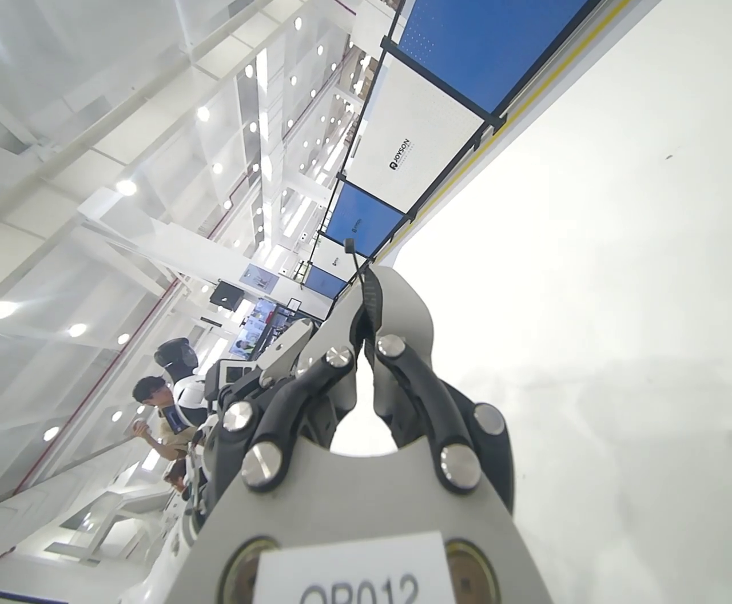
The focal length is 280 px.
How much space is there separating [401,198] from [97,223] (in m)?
4.368

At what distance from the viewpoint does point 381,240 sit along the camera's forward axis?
12.293 ft

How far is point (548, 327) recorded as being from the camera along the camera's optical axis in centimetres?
20.6

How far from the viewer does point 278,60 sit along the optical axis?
4.828 meters

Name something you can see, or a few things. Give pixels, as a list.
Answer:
- zip tie [355,265]

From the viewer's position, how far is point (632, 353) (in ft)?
0.488

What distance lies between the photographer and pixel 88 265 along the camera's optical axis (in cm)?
387.3

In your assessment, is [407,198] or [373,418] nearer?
[373,418]

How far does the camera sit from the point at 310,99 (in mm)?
6065

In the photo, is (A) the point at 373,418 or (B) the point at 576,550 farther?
(A) the point at 373,418

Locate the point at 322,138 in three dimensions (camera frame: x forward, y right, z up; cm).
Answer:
(618.0, -117.5, 360.7)

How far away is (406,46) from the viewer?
188.6 cm

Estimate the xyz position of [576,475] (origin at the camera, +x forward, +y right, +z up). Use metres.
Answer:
(0.146, 0.116, -0.106)

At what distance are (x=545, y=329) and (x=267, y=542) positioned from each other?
226 millimetres

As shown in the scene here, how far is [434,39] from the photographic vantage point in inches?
70.91

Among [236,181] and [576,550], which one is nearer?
[576,550]

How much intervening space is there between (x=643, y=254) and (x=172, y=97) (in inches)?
227.42

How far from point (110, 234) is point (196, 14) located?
365.0 cm
